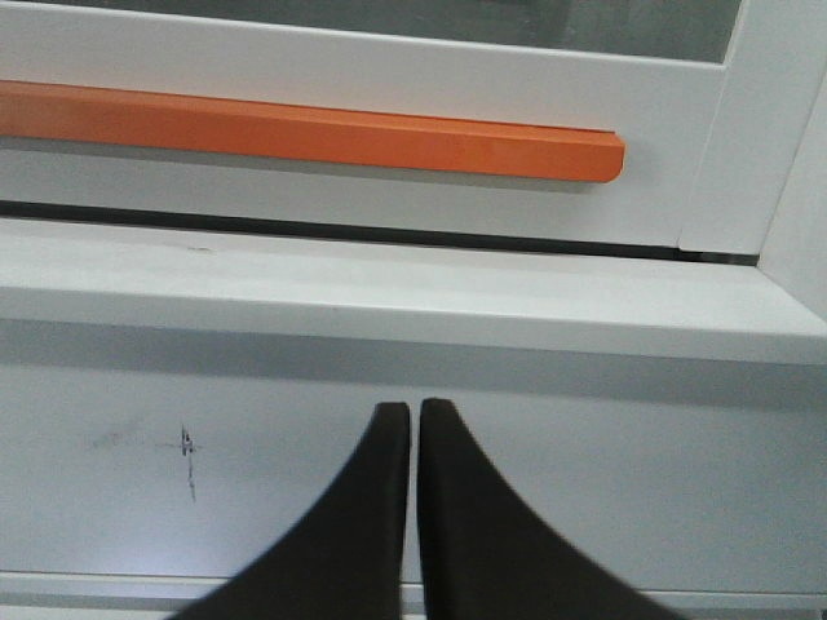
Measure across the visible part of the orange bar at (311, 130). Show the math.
Real span ≈ 2.7 cm
Opposite edges: (309, 159), (313, 107)
Span in pixels = sqrt((313 - 309)^2 + (159 - 107)^2) = 52 px
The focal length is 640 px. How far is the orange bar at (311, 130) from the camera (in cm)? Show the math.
Distance from the camera = focal length * real span / span in pixels = 640 * 2.7 / 52 = 33.2 cm
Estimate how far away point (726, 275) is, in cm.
37.4
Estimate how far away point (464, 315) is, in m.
0.33
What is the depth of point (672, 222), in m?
0.37
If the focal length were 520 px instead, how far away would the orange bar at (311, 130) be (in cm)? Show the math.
Distance from the camera = focal length * real span / span in pixels = 520 * 2.7 / 52 = 27.0 cm
